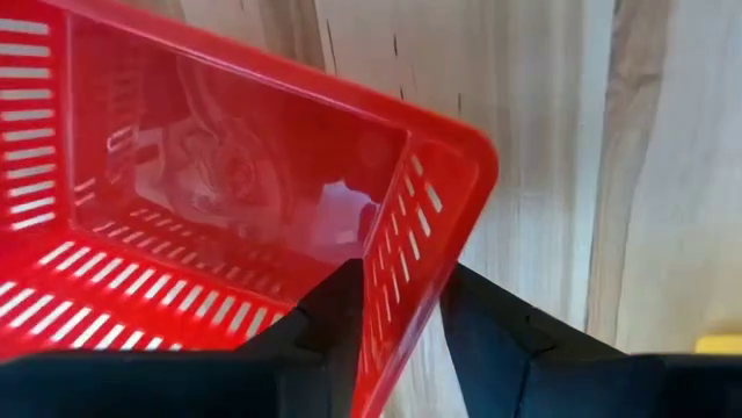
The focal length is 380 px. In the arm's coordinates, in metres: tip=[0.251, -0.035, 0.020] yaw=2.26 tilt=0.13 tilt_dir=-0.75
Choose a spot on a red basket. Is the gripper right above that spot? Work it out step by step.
Red basket: at (212, 170)
Where the gripper would land: (413, 224)
Offset right in the image ≈ -0.076 m
Offset up in the image ≈ 0.021 m
Image right, in the arm's axes = (cos(yaw), sin(yaw)) = (cos(2.26), sin(2.26)) = (-0.636, 0.772)
Image up, in the arm's axes = (-sin(yaw), cos(yaw)) = (-0.772, -0.636)
Move = offset right × image right + offset up × image up = -0.076 × (-0.636, 0.772) + 0.021 × (-0.772, -0.636) = (0.032, -0.072) m
Target = tip + move = (0.251, -0.035) + (0.032, -0.072) = (0.283, -0.107) m
Distance to move = √(0.032² + (-0.072)²) = 0.079 m
Lined up (within 0.02 m)? 0.079 ≥ 0.02, so no
